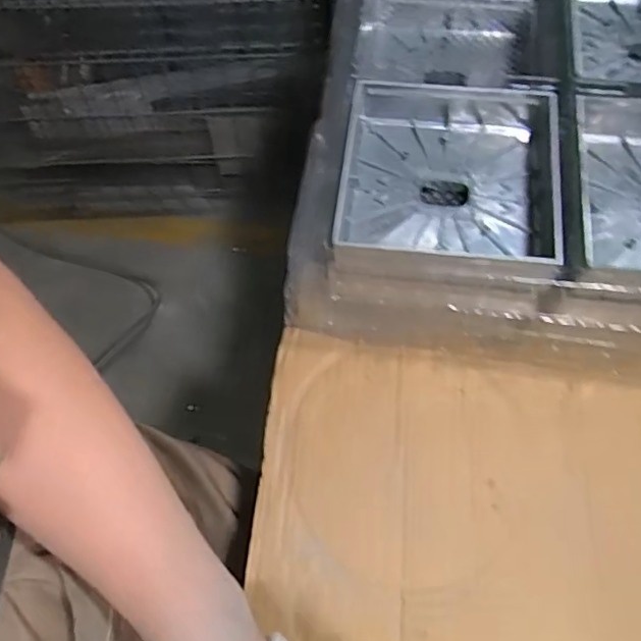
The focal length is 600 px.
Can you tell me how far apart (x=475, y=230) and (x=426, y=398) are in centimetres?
12.2

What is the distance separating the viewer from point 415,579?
380 millimetres

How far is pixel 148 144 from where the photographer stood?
4.125ft

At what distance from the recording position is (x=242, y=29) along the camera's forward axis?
115.9 cm

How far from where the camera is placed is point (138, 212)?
139.8cm

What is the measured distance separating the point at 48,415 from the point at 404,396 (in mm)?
231

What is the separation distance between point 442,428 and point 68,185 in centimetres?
119.3

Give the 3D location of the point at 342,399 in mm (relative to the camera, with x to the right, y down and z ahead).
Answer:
(16, 56, 428)

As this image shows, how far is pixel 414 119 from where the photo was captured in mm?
439

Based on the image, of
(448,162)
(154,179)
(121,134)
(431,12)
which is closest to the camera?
(448,162)

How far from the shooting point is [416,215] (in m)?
0.40

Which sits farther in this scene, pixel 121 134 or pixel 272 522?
pixel 121 134

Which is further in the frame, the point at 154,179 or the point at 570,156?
the point at 154,179

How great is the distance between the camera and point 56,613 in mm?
319

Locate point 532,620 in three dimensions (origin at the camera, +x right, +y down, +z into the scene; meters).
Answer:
(0.129, 0.182, 0.366)

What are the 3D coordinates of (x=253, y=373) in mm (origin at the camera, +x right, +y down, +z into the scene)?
(-133, 105, 1207)

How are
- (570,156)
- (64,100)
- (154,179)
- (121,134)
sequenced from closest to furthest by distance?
1. (570,156)
2. (64,100)
3. (121,134)
4. (154,179)

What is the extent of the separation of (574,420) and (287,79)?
858 mm

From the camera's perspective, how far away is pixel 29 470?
285 millimetres

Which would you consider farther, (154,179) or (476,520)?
(154,179)

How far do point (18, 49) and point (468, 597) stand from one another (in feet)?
3.80

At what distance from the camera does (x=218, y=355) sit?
48.50 inches

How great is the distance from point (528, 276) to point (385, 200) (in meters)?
0.12
